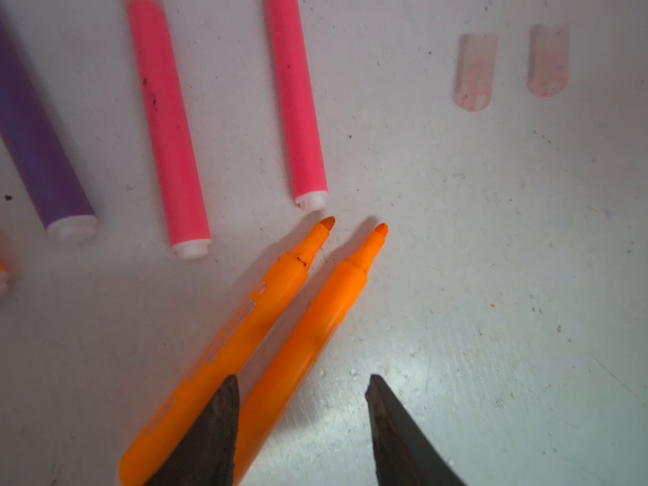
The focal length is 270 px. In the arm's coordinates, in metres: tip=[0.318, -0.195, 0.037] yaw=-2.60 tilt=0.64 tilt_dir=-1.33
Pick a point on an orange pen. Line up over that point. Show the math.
Orange pen: pixel (264, 409)
Going straight down, the gripper lands at: (292, 379)
Error right in the image ≈ -0.010 m
Error up in the image ≈ -0.009 m
Image right, in the arm's axes = (cos(yaw), sin(yaw)) = (cos(-2.60), sin(-2.60)) = (-0.857, -0.516)
Image up, in the arm's axes = (-sin(yaw), cos(yaw)) = (0.516, -0.857)
Move = error right × image right + error up × image up = -0.010 × (-0.857, -0.516) + (-0.009) × (0.516, -0.857) = (0.004, 0.013) m
Target = tip + move = (0.318, -0.195) + (0.004, 0.013) = (0.322, -0.182) m
Distance to move = √(0.004² + 0.013²) = 0.014 m
Lined up before the move (within 0.02 m)? 0.014 < 0.02, so yes
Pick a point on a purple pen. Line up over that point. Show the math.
Purple pen: pixel (10, 96)
Going straight down, the gripper lands at: (292, 379)
Error right in the image ≈ -0.104 m
Error up in the image ≈ 0.099 m
Image right, in the arm's axes = (cos(yaw), sin(yaw)) = (cos(-2.60), sin(-2.60)) = (-0.857, -0.516)
Image up, in the arm's axes = (-sin(yaw), cos(yaw)) = (0.516, -0.857)
Move = error right × image right + error up × image up = -0.104 × (-0.857, -0.516) + 0.099 × (0.516, -0.857) = (0.140, -0.031) m
Target = tip + move = (0.318, -0.195) + (0.140, -0.031) = (0.458, -0.226) m
Distance to move = √(0.140² + (-0.031)²) = 0.143 m
Lined up before the move (within 0.02 m)? 0.143 ≥ 0.02, so no
